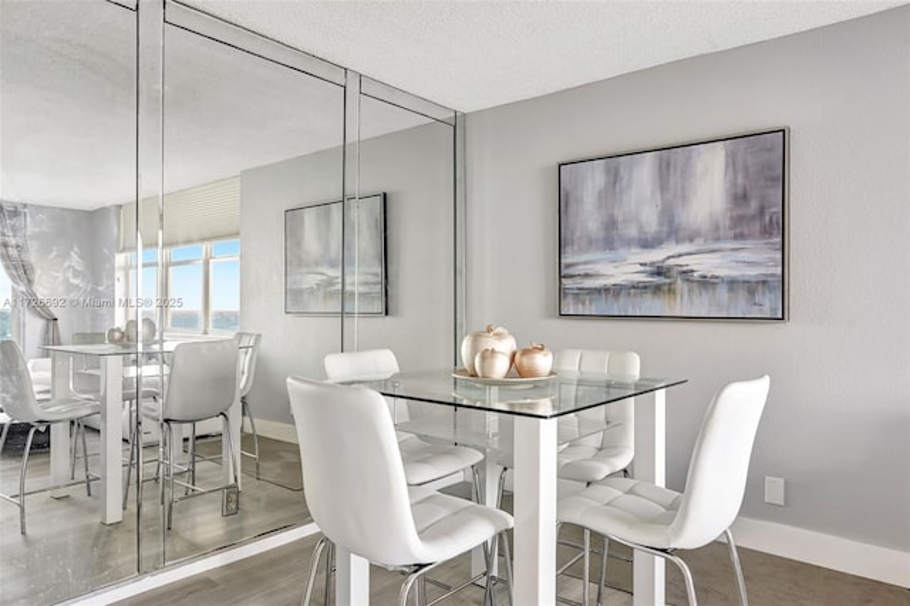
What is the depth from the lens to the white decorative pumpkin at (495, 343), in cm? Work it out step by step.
Edges: (460, 349), (516, 349)
Actual span across the line of sight ~ 19.8 cm
Apparent span = 516 - 460 = 56 px
Focal length ~ 630 px
Depth = focal length * actual span / apparent span = 630 * 19.8 / 56 = 222.8 cm
